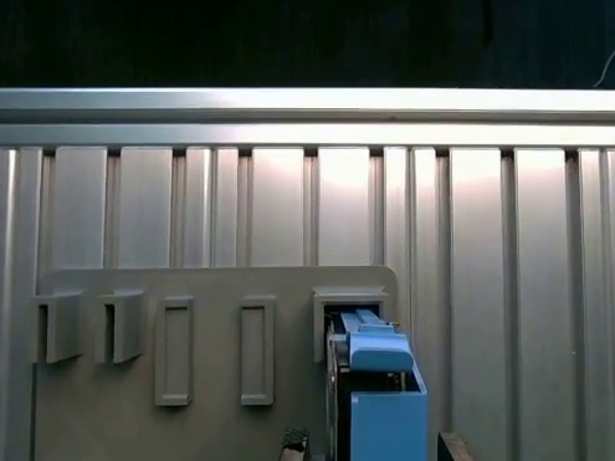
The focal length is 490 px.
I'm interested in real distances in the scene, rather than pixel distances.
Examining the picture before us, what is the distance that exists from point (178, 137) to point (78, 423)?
17.4 cm

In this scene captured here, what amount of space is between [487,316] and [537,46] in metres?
1.01

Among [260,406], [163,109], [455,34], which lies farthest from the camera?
[455,34]

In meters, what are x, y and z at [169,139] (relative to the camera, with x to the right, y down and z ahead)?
(-0.082, -0.054, 0.300)

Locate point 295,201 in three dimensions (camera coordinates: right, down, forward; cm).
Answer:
(-0.7, -1.7, 29.4)

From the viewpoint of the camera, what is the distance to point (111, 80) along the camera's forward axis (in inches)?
44.40

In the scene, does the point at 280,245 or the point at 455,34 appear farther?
the point at 455,34

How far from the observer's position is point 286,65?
1.10 metres

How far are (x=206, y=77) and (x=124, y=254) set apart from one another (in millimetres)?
896

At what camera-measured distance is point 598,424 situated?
276 millimetres

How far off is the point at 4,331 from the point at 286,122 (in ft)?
0.68

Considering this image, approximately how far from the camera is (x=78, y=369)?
0.29 meters

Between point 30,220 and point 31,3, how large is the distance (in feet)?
3.61

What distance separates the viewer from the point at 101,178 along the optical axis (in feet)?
0.99

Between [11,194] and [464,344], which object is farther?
[11,194]

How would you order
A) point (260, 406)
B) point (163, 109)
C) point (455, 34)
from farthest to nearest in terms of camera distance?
point (455, 34)
point (163, 109)
point (260, 406)

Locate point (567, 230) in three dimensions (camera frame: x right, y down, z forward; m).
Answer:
(0.156, 0.000, 0.285)

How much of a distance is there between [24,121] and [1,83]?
40.74 inches

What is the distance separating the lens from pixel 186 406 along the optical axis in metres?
0.28

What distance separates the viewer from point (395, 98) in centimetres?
29.2

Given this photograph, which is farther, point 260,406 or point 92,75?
point 92,75

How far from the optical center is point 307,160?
0.30m

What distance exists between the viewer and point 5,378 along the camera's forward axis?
0.30m
